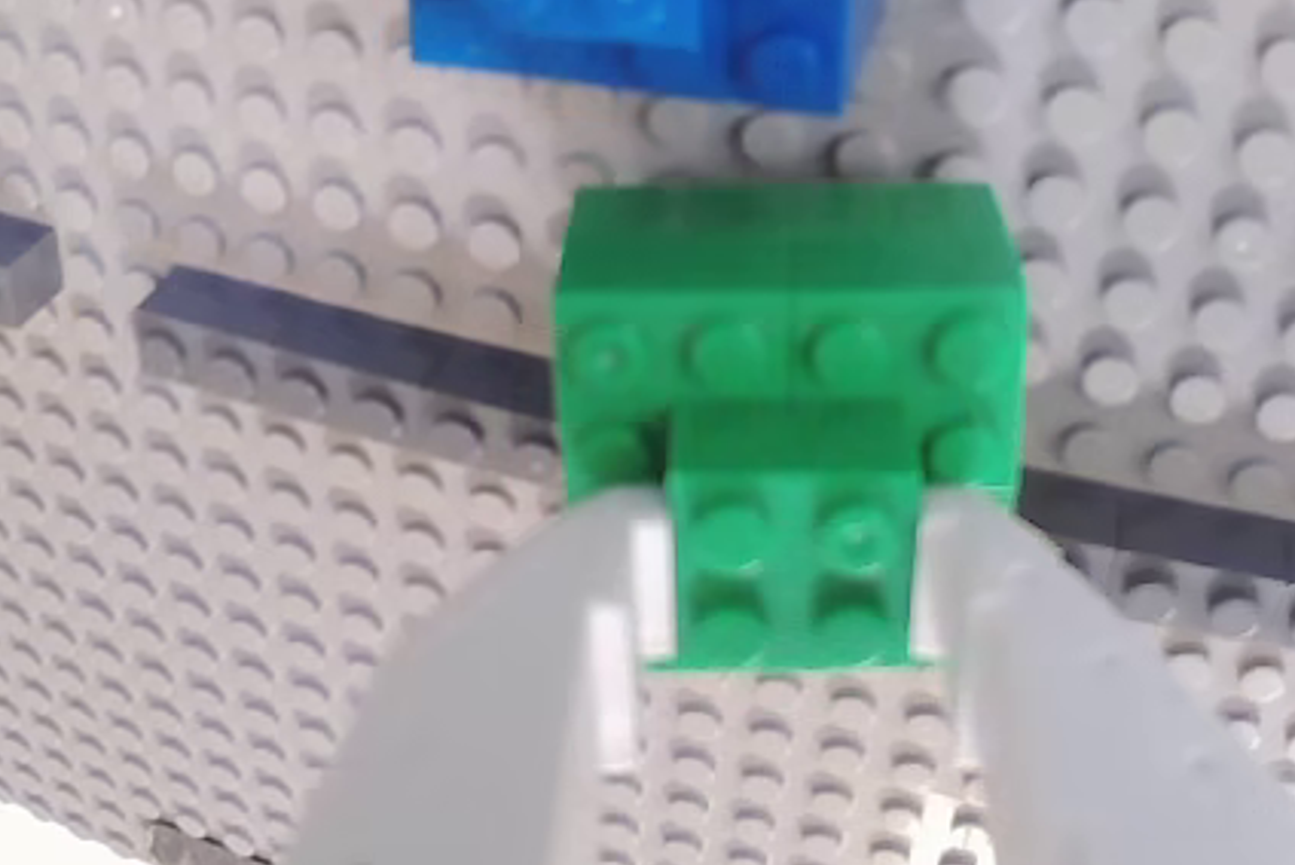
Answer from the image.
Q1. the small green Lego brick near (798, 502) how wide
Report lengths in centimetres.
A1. 1.6 centimetres

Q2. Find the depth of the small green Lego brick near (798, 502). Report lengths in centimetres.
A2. 11.1 centimetres from the camera.

